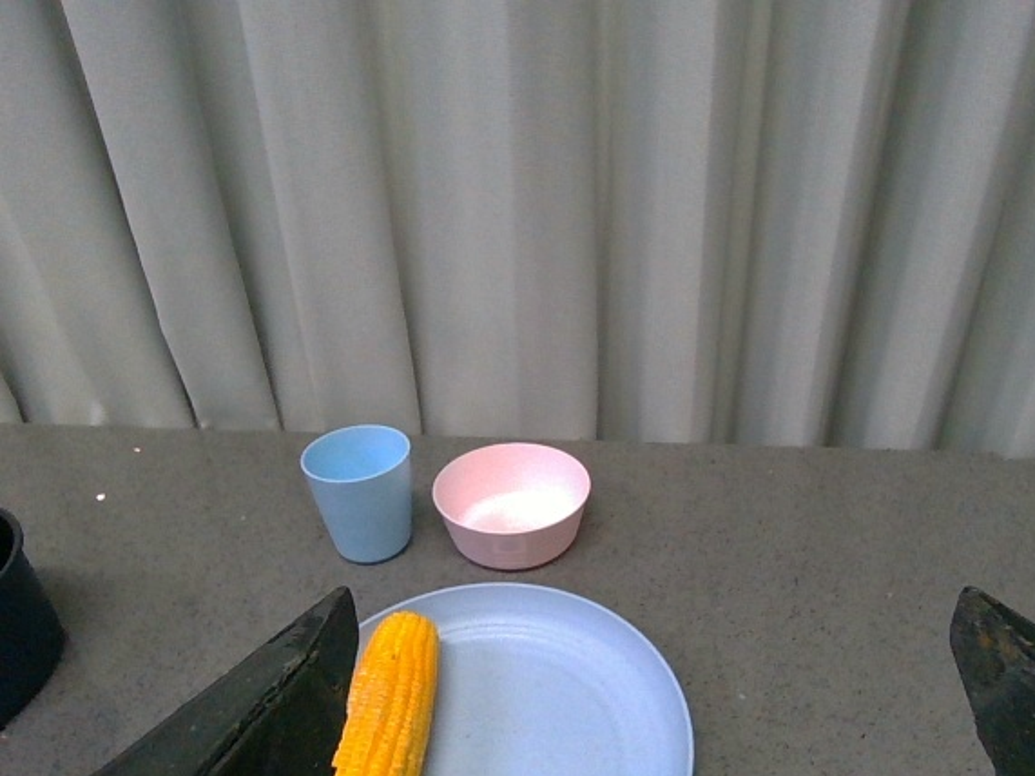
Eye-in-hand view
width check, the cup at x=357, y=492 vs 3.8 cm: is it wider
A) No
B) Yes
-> B) Yes
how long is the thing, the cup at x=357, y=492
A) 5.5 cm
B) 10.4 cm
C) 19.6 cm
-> B) 10.4 cm
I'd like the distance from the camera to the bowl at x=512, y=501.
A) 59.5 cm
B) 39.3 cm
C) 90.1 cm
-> A) 59.5 cm
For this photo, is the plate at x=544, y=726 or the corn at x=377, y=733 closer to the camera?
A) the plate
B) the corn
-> B) the corn
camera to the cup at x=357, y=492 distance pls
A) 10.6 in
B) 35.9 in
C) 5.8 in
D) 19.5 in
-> D) 19.5 in
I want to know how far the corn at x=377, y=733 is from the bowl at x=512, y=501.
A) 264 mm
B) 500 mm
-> A) 264 mm
